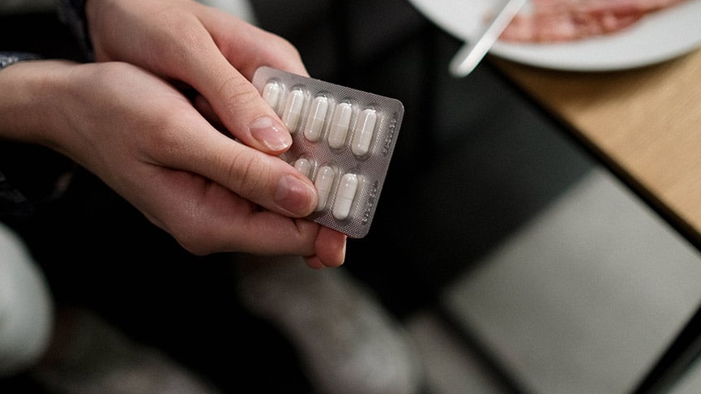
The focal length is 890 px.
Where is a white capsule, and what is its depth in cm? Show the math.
Location: (316, 118)
Edge pixels: (310, 141), (322, 95)
Size in the image = √((322 − 310)² + (141 − 95)²) = 48 px
Actual size ≈ 2.0 cm
Distance from the camera = focal length × actual size ÷ size in the image = 890 × 2.0 ÷ 48 = 37.1 cm
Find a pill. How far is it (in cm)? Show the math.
Location: (364, 132)
Edge pixels: (357, 156), (369, 108)
Size in the image = √((369 − 357)² + (156 − 108)²) = 49 px
Actual size ≈ 2.0 cm
Distance from the camera = focal length × actual size ÷ size in the image = 890 × 2.0 ÷ 49 = 36.3 cm
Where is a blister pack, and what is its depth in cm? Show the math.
Location: (335, 143)
Edge pixels: (287, 71), (373, 217)
Size in the image = √((373 − 287)² + (217 − 71)²) = 169 px
Actual size ≈ 6.9 cm
Distance from the camera = focal length × actual size ÷ size in the image = 890 × 6.9 ÷ 169 = 36.3 cm
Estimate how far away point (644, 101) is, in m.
0.439
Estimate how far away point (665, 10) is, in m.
0.451
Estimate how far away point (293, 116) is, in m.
0.368
